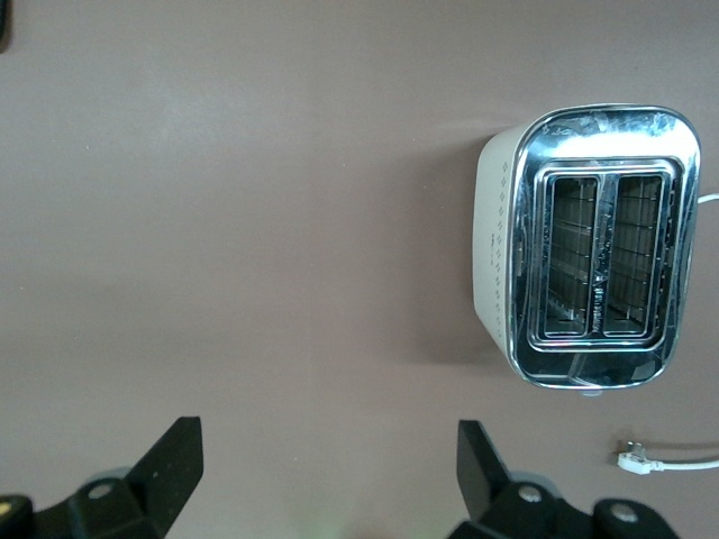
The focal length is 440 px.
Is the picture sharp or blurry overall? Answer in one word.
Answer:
Sharp
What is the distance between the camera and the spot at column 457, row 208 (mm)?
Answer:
550
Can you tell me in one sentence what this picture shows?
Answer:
A two-slot toaster with a shiny metal top sits on a plain surface near a white plug, with black gripper parts along the bottom edge.
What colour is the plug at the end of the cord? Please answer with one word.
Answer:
White
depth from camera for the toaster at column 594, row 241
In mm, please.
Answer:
379
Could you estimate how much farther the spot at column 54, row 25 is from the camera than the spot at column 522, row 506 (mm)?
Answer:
429
